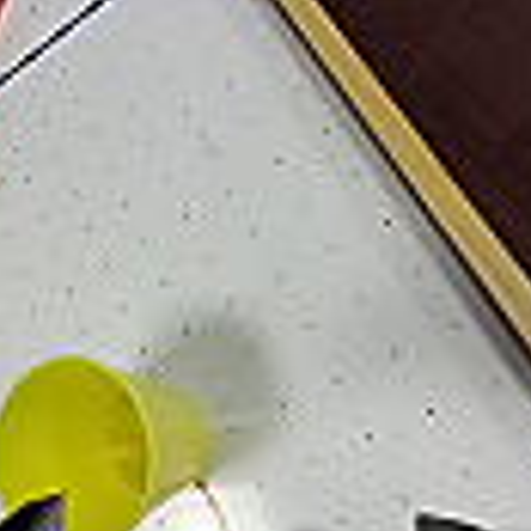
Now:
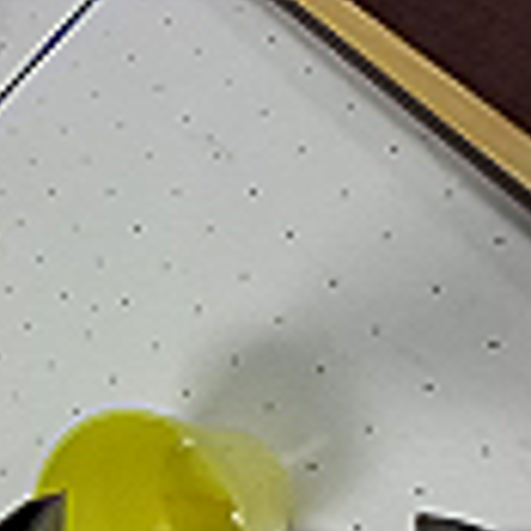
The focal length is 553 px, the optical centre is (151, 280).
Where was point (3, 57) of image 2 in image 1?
[35, 21]
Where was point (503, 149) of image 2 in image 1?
[434, 194]
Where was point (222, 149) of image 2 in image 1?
[211, 148]
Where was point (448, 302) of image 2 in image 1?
[370, 313]
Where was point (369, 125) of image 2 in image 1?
[337, 149]
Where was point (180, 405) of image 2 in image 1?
[135, 361]
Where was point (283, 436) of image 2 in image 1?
[215, 401]
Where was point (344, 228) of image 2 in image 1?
[298, 236]
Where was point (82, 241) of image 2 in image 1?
[78, 206]
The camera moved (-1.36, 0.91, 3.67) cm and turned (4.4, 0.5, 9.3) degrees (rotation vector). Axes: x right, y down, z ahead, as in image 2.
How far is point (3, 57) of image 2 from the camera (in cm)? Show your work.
Match in image 1: (35, 21)
Lens distortion: small
Without the rotation = (35, 21) rotated by (-4.4, -0.5, -9.3) degrees = (-2, 92)
Disparity in y = 92 − 57 = 35 px
Pixels from centre = 92 − 280 = -188 px
Depth = (focal length × move down − pixels from centre × move ahead) ÷ disparity = (553 × 0.91 − (-188) × 3.67) ÷ 35 = (503.23 − (-689.96)) ÷ 35 = 1193.19 ÷ 35 = 34.1 cm
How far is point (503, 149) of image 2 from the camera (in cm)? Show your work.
Match in image 1: (434, 194)
Lens distortion: small
Without the rotation = (434, 194) rotated by (-4.4, -0.5, -9.3) degrees = (411, 194)
Disparity in x = 411 − 503 = -92 px
Pixels from centre = 411 − 151 = 260 px
Depth = (focal length × move right − pixels from centre × move ahead) ÷ disparity = (553 × (-1.36) − 260 × 3.67) ÷ (-92) = (-752.08 − 954.2) ÷ (-92) = -1706.28 ÷ (-92) = 18.5 cm
